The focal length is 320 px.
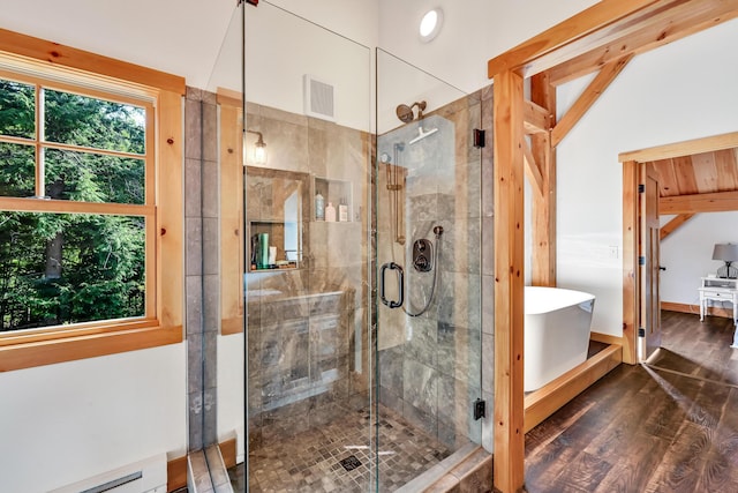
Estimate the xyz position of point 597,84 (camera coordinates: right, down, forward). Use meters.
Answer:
(2.60, -1.84, 3.58)

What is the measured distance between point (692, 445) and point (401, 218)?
7.63ft

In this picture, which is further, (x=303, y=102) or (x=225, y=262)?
(x=303, y=102)

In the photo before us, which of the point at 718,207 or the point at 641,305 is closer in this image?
the point at 641,305

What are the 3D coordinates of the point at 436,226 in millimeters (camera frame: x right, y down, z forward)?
(446, -129, 2082)

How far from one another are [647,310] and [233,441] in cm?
415

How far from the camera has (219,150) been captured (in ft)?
5.64

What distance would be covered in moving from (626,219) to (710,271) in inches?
148

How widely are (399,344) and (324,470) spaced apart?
852 millimetres

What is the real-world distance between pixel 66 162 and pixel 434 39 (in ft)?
7.12

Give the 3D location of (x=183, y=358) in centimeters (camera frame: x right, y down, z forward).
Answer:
(-102, 62, 174)

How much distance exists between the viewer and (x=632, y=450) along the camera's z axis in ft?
6.43

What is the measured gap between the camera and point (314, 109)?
2170mm

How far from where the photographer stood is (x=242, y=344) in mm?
1508

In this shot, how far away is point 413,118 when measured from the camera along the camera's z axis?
214 cm

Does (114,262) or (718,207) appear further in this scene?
(718,207)

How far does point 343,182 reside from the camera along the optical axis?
2334mm

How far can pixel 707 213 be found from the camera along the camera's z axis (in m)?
5.32

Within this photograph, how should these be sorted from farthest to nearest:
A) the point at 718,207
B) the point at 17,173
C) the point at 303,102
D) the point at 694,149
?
1. the point at 718,207
2. the point at 694,149
3. the point at 303,102
4. the point at 17,173

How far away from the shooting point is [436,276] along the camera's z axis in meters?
2.09

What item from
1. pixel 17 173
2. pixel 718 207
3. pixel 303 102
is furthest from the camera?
pixel 718 207

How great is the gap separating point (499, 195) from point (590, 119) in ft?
10.1

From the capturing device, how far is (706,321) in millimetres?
4895
